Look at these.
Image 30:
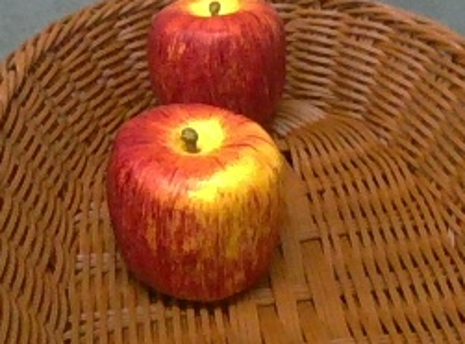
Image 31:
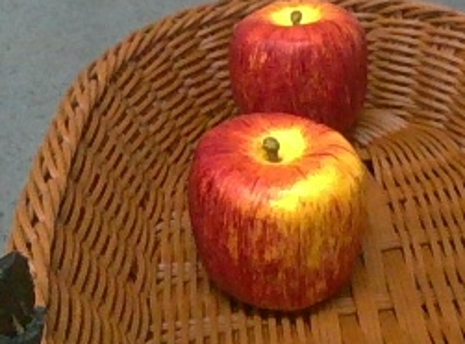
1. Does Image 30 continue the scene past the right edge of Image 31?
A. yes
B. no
A
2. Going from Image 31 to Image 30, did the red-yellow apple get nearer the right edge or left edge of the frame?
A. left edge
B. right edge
A
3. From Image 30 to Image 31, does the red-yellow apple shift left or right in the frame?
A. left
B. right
B
